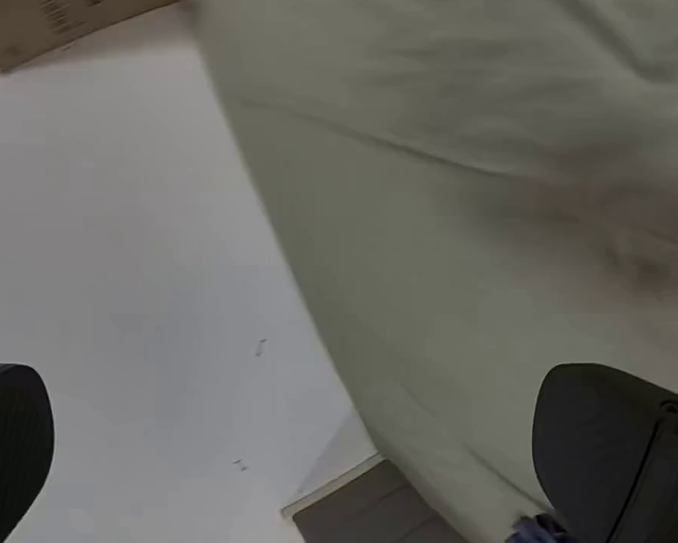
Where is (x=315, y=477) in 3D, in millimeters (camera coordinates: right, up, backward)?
(-60, -672, -1329)

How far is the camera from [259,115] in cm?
62.6

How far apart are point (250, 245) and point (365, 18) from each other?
2.794ft

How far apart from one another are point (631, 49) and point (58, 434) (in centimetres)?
129.6

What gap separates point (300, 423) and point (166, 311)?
0.523m

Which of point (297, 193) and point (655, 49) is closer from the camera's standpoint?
point (655, 49)

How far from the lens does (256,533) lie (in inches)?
50.45

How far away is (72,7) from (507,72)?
2.303 feet

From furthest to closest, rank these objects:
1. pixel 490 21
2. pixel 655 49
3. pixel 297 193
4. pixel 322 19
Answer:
pixel 297 193 → pixel 322 19 → pixel 490 21 → pixel 655 49

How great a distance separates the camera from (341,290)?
0.818m

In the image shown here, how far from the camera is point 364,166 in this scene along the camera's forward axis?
443mm

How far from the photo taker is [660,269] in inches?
8.67

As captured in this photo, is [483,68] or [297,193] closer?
[483,68]

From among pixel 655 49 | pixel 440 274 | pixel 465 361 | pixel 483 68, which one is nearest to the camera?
pixel 655 49

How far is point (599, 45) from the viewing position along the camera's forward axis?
0.546ft

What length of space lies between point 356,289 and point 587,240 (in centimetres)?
49.8

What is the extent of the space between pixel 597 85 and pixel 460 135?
121 millimetres

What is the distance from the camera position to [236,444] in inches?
46.48

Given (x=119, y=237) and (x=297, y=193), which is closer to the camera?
(x=297, y=193)

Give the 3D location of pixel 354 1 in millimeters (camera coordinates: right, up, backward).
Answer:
(16, 200, -281)

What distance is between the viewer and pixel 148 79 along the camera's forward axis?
0.893 meters

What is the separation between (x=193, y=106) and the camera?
955 millimetres

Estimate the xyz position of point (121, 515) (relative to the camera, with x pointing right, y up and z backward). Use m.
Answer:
(-0.599, -0.764, -1.069)
